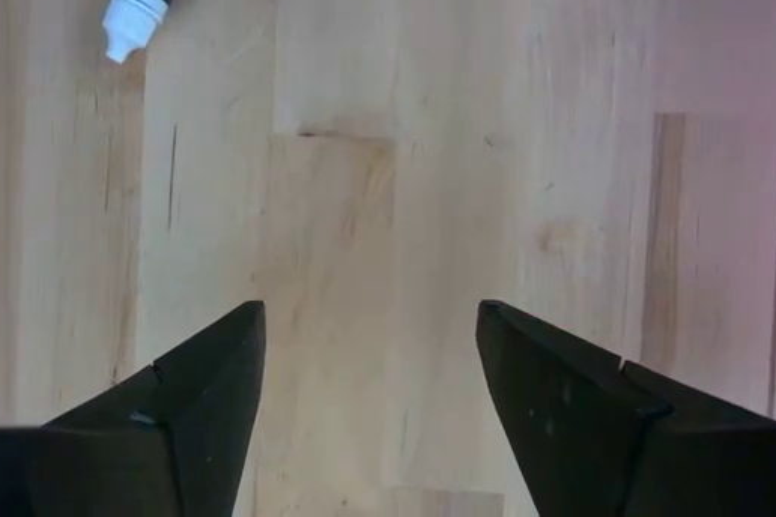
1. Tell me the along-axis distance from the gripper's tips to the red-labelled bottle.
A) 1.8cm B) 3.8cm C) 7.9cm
C)
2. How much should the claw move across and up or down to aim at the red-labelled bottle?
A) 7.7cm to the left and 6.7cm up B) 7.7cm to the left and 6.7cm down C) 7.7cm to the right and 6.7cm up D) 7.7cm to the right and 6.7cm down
A)
